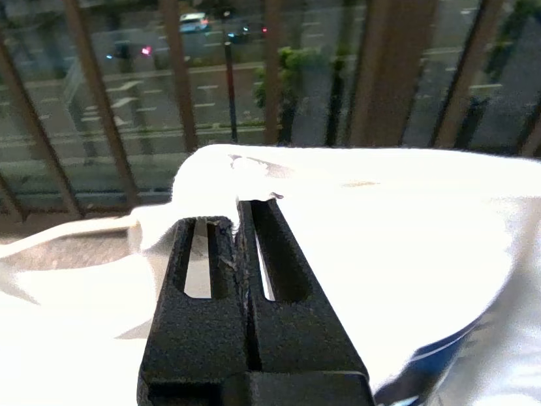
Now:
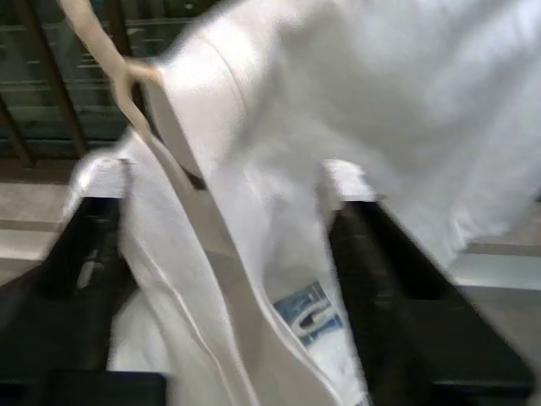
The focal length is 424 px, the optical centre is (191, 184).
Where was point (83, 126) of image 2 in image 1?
[70, 180]
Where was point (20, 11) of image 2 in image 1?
[7, 74]
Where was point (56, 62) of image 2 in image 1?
[43, 120]
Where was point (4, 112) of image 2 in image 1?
out of view
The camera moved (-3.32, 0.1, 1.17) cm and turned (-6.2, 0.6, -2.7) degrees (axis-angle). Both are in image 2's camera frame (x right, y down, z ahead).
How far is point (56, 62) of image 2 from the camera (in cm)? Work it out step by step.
Match in image 1: (43, 120)
Lens distortion: small
Corrected for the turn = (43, 120) rotated by (6.2, -0.6, 2.7) degrees = (39, 65)
Shift in x = 39 − 56 = -17 px
Pixels from centre = 39 − 191 = -152 px
Depth = (focal length × move right − pixels from centre × move ahead) / shift = (424 × (-3.32) − (-152) × 1.17) / (-17) = (-1407.68 − (-177.84)) / (-17) = -1229.84 / (-17) = 72.3 cm
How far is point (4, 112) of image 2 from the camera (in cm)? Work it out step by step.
Match in image 1: out of view, so can't triangulate
Depth by eye ≈ 80.5 cm
